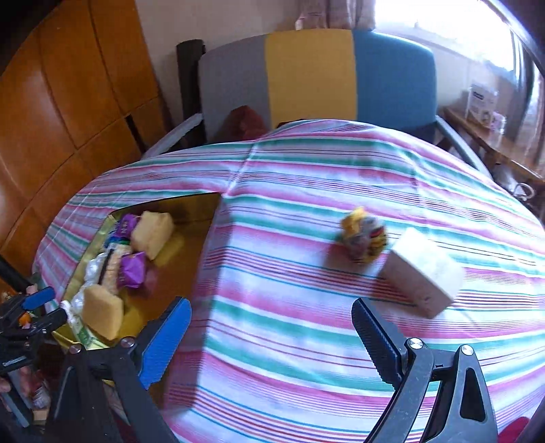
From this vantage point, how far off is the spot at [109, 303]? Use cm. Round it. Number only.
21
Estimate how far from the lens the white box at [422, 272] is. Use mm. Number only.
171
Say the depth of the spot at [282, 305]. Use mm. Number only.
225
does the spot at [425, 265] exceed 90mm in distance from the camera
Yes
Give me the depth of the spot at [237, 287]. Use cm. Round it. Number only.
24
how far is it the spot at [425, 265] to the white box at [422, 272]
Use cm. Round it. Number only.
1
